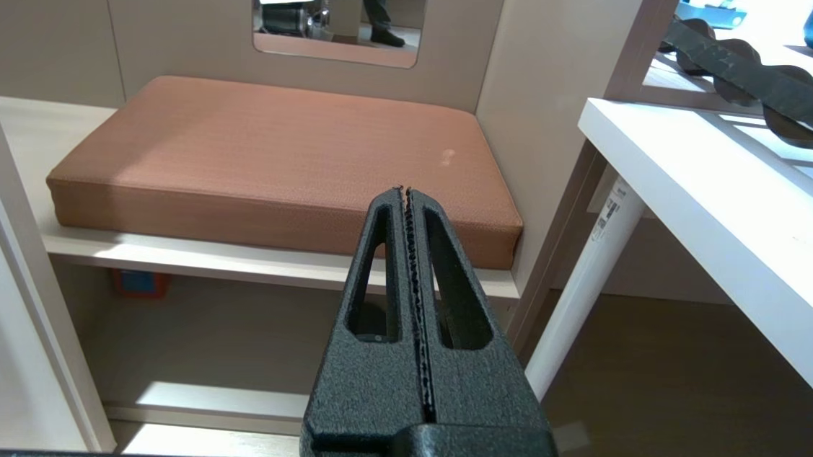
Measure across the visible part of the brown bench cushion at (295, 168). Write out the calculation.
Real size: about 66.4 cm
Edges: (78, 146), (508, 191)
Apparent size = sqrt((508 - 78)^2 + (191 - 146)^2) = 432 px
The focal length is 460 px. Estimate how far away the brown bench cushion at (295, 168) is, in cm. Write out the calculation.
Distance = focal length * real size / apparent size = 460 * 66.4 / 432 = 70.7 cm
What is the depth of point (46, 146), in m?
0.860
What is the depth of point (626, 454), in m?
0.949
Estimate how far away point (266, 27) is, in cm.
93.2
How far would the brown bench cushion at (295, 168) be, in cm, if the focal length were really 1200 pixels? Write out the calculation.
Distance = focal length * real size / apparent size = 1200 * 66.4 / 432 = 184.4 cm
